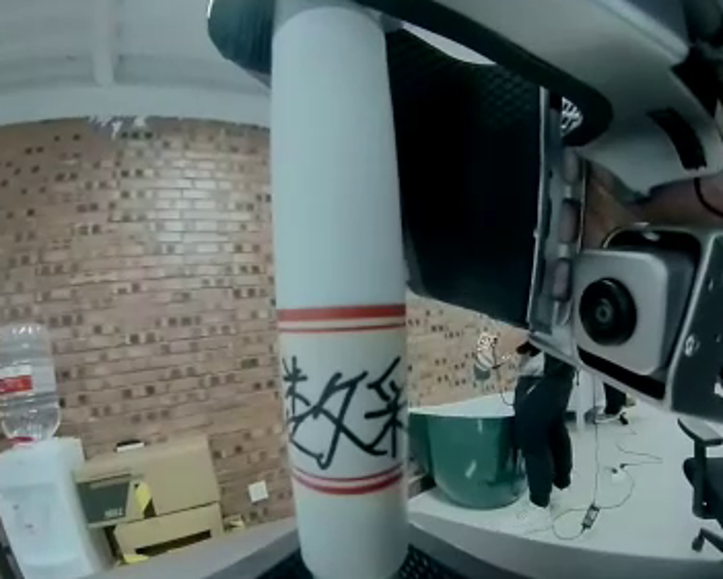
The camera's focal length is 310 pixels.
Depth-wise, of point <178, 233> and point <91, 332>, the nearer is point <91, 332>.
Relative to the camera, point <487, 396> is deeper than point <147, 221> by 0.91 m.
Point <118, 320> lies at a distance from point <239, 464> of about 0.91 m.
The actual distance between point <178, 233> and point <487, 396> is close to 2.39 m.
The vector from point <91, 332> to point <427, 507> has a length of 2.07 m.
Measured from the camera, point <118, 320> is 1.20 m away.
